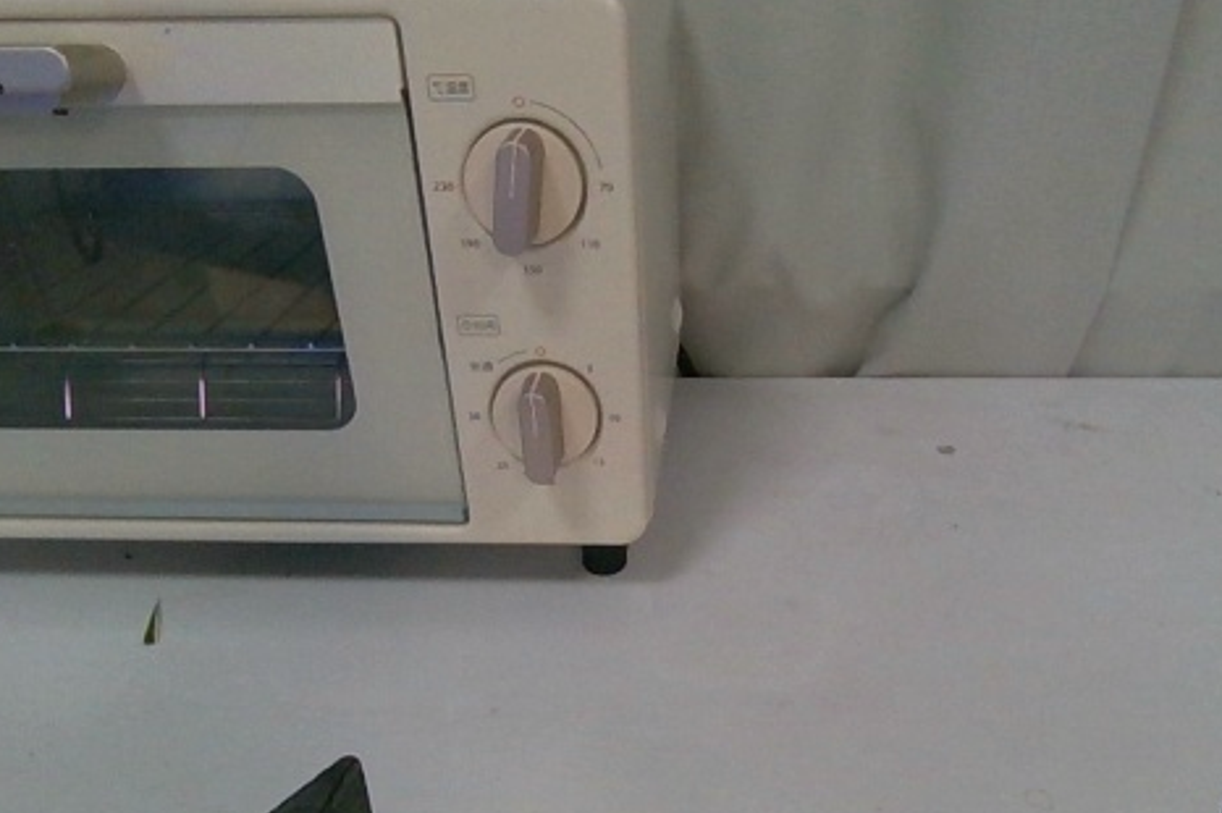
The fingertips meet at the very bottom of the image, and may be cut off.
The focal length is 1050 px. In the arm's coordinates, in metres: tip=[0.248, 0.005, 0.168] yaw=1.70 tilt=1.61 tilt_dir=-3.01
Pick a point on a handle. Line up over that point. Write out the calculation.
Handle: pixel (56, 77)
Spot straight below the gripper: below the image
Gap right in the image ~ -0.173 m
Gap up in the image ~ 0.215 m
Image right, in the arm's axes = (cos(yaw), sin(yaw)) = (cos(1.70), sin(1.70)) = (-0.129, 0.992)
Image up, in the arm's axes = (-sin(yaw), cos(yaw)) = (-0.992, -0.129)
Move = gap right * image right + gap up * image up = -0.173 * (-0.129, 0.992) + 0.215 * (-0.992, -0.129) = (-0.191, -0.199) m
New position = tip + move = (0.248, 0.005) + (-0.191, -0.199) = (0.057, -0.194) m
Distance to move = sqrt((-0.191)**2 + (-0.199)**2) = 0.276 m
Lined up to begin with (within 0.02 m)? 0.276 >= 0.02, so no
